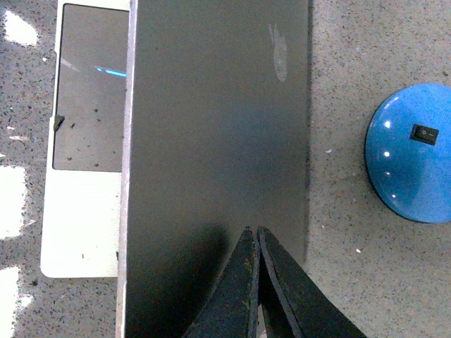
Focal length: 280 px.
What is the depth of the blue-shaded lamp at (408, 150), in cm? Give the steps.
Physical size: about 12.8 cm
Edges: (408, 88), (408, 218)
Size in pixels = 218 - 88 = 130 px
Distance from the camera = focal length * physical size / size in pixels = 280 * 12.8 / 130 = 27.6 cm
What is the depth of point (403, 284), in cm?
27.5
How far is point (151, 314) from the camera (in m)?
0.077
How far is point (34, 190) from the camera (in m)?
0.219
